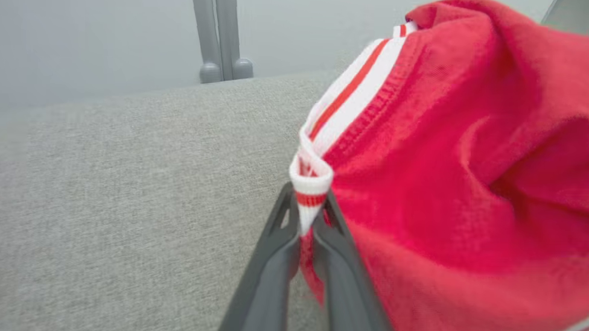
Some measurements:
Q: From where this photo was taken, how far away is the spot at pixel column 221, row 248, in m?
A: 0.158
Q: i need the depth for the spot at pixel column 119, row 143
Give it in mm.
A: 216
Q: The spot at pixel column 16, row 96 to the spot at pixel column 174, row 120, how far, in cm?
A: 45.0
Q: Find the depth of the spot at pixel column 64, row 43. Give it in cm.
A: 46.8
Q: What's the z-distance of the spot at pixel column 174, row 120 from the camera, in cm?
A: 24.2
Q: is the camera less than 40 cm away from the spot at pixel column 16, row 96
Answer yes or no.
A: No
